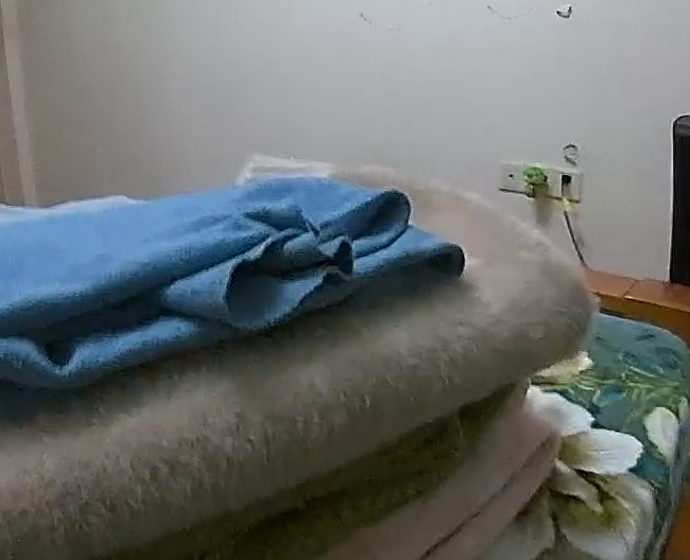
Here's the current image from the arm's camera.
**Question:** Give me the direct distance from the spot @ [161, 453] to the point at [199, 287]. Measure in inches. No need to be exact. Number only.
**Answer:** 2

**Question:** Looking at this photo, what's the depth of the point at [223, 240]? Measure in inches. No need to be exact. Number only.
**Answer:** 9

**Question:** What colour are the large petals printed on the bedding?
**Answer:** White or cream

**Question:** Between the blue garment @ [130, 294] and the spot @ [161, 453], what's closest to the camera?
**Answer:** spot @ [161, 453]

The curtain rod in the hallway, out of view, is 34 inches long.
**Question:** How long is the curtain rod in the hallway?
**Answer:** 34 inches

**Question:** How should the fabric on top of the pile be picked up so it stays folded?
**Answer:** Support it from underneath with a wide, gentle hold and keep it level.

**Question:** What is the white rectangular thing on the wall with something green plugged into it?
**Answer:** It is an electrical wall outlet.

